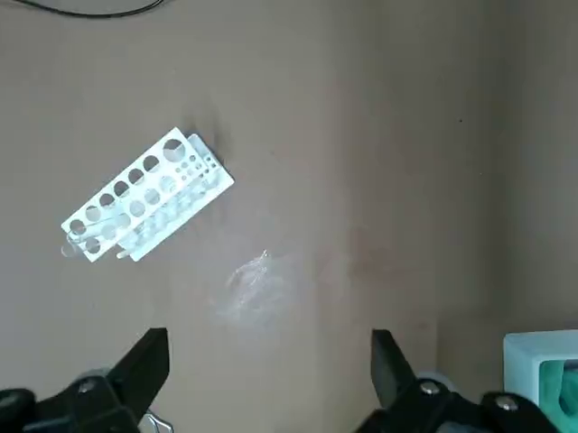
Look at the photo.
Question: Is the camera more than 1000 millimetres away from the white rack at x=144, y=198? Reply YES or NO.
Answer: NO

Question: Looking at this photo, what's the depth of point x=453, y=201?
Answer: about 563 millimetres

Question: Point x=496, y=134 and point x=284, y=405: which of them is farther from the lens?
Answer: point x=284, y=405

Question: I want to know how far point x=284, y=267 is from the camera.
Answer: about 593 millimetres

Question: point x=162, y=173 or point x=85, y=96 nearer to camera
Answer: point x=162, y=173

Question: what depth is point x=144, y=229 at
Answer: about 579 millimetres

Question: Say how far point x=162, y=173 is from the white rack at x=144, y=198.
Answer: about 43 millimetres

